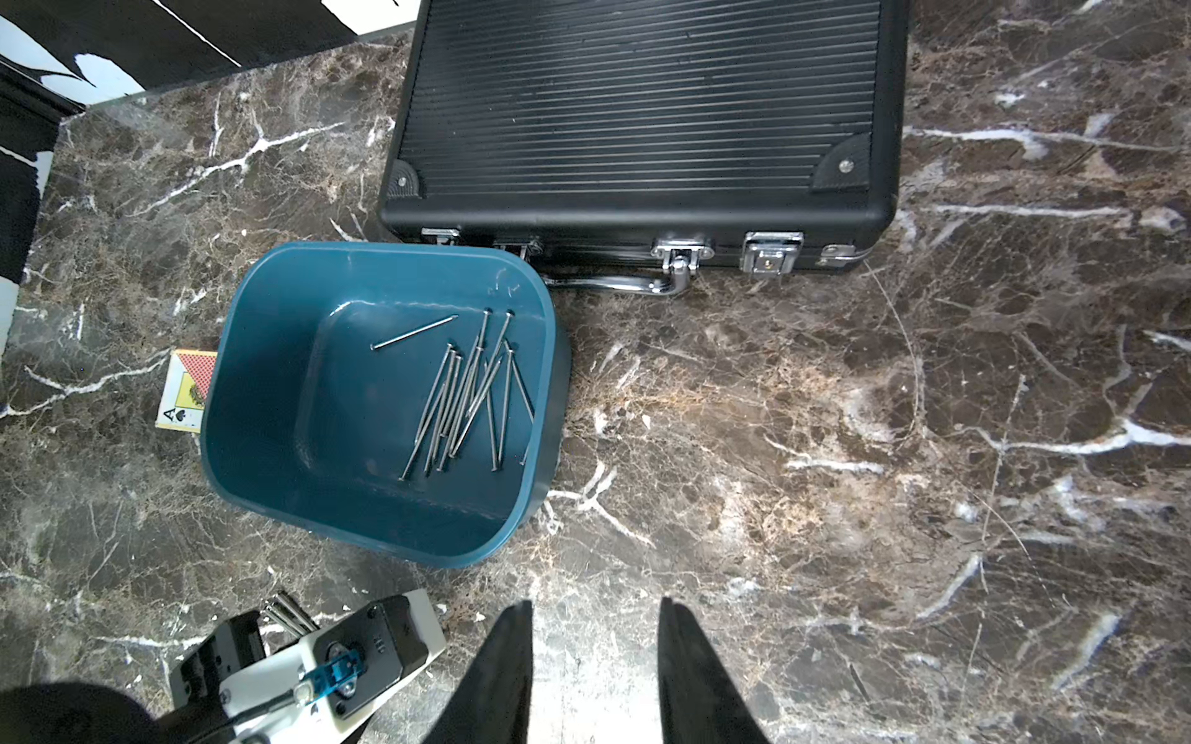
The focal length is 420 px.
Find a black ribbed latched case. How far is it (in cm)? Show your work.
Position in the image: (602, 125)
Edges: (394, 134), (900, 134)
Size in the image = 900 − 394 = 506 px
Physical size ≈ 28.8 cm
Distance = focal length × physical size / size in the image = 420 × 28.8 / 506 = 23.9 cm
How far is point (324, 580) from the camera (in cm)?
31.3
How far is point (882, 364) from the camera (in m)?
0.233
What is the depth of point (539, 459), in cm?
21.7
